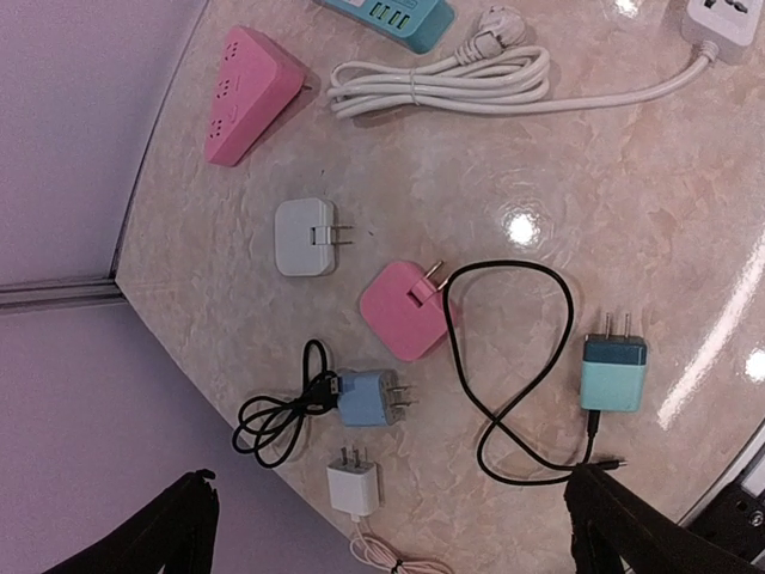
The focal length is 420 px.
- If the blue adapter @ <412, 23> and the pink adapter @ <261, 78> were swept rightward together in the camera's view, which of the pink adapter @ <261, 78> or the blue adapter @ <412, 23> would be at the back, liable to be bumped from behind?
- the pink adapter
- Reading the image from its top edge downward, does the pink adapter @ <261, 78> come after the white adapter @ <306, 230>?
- no
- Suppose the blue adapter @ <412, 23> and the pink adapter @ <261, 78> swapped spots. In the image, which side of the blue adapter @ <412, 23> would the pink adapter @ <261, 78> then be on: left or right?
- right
